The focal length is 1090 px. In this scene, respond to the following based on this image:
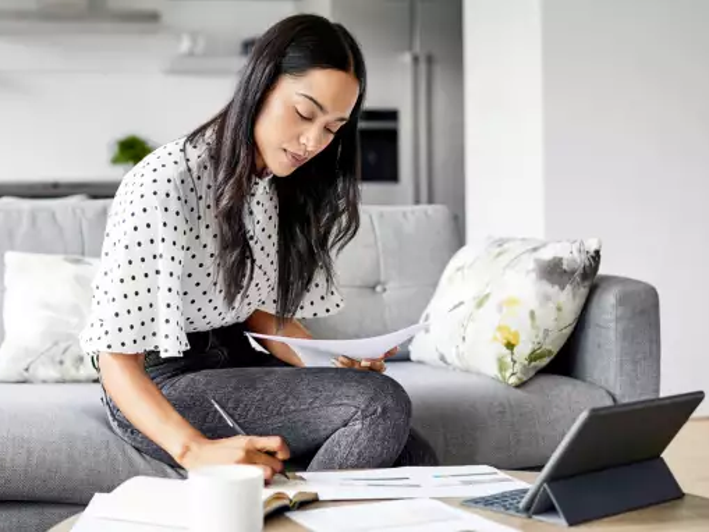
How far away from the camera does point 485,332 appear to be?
250 centimetres

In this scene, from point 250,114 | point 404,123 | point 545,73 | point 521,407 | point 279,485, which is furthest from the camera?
point 404,123

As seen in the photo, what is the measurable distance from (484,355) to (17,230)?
1206 millimetres

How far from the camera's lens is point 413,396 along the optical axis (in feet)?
7.48

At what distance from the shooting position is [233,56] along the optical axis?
22.9ft

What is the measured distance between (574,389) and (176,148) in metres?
1.10

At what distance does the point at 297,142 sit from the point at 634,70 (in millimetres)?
3002

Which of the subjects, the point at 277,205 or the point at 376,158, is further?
the point at 376,158

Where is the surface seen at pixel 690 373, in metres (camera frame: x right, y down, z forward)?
(1.35, 0.43, 4.41)

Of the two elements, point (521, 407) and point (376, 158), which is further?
point (376, 158)

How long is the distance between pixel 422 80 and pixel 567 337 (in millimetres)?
4158

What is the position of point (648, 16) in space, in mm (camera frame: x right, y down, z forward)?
(1175, -1000, 4380)

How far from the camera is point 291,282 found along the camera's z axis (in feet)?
6.64

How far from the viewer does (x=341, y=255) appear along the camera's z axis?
2.88 metres

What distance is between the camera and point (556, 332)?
2461 mm

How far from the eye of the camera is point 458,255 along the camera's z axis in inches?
110

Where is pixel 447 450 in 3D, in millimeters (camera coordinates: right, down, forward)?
(190, 377, 2223)

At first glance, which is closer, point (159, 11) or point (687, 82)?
point (687, 82)

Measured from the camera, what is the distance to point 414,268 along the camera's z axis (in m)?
2.92

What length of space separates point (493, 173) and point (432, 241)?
1.95 metres

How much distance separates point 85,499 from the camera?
6.64 ft

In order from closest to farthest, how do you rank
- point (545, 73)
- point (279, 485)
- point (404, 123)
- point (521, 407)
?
1. point (279, 485)
2. point (521, 407)
3. point (545, 73)
4. point (404, 123)

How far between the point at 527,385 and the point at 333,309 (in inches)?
20.9
